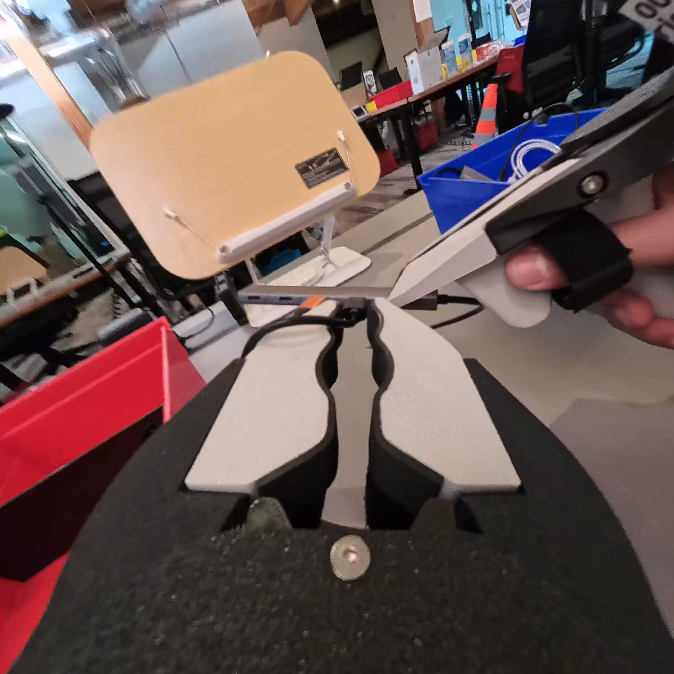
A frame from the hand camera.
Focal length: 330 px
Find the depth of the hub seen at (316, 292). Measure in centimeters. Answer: 16.2 cm
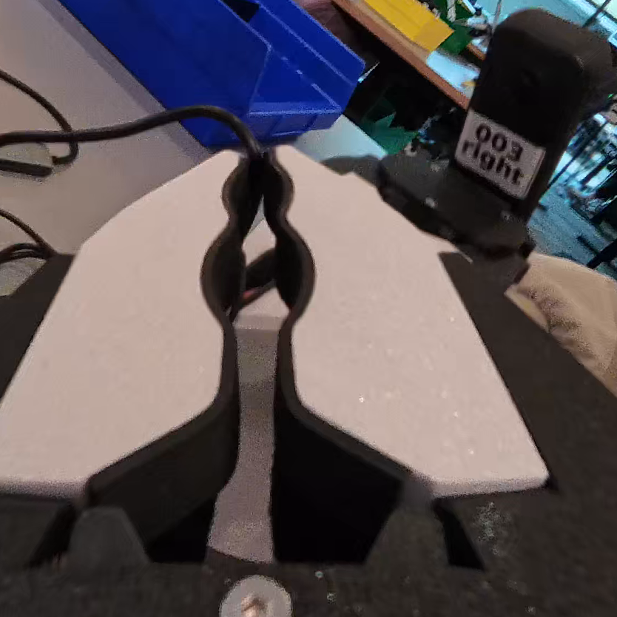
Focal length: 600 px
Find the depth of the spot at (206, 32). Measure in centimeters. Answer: 42.3 cm
